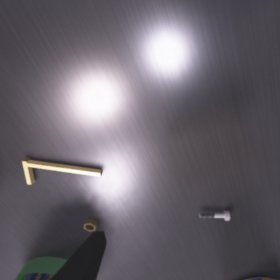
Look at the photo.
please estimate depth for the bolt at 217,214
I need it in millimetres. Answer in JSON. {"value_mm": 163}
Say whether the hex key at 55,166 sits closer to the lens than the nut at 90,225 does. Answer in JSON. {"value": true}
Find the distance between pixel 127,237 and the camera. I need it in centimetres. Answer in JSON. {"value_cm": 20.1}
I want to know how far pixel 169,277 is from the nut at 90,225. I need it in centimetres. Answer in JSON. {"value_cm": 10.2}
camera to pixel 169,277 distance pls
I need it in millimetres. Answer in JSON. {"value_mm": 225}
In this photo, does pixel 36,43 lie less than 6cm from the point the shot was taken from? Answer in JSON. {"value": false}
